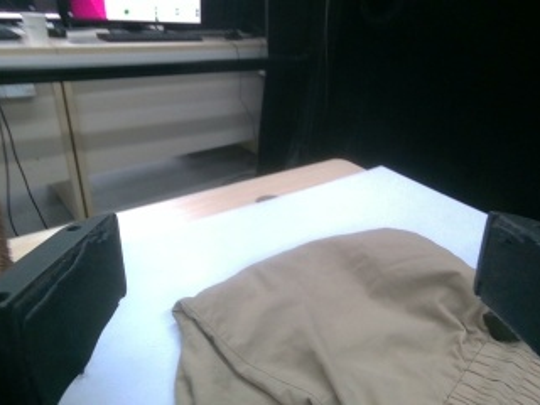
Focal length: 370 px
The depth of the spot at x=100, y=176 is 173.2 cm.
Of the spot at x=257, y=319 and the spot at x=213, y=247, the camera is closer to the spot at x=257, y=319.
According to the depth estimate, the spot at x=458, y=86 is 111.9 cm from the camera.
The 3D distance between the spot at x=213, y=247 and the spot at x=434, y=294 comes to 24.3 cm.
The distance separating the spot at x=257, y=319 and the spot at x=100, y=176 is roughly 163.9 cm.
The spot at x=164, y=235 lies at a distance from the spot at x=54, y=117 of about 111.7 cm.
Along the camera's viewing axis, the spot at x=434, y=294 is 34.4 cm out.
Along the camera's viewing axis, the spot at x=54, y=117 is 129.5 cm out.
